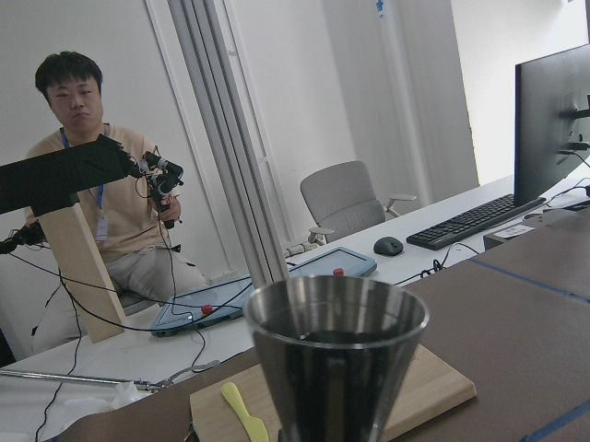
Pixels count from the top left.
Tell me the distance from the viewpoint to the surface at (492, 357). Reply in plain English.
Relative to the camera, the surface at (492, 357) sits at a depth of 56.4 cm.

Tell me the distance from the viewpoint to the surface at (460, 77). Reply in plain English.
Relative to the camera, the surface at (460, 77) sits at a depth of 227.9 cm.

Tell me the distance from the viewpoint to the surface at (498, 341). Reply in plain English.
Relative to the camera, the surface at (498, 341) sits at a depth of 59.4 cm.

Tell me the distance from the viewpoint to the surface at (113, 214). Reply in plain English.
Relative to the camera, the surface at (113, 214) sits at a depth of 167.4 cm.

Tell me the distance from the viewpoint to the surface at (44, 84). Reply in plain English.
Relative to the camera, the surface at (44, 84) sits at a depth of 154.3 cm.

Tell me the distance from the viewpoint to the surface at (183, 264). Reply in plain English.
Relative to the camera, the surface at (183, 264) sits at a depth of 156.2 cm.

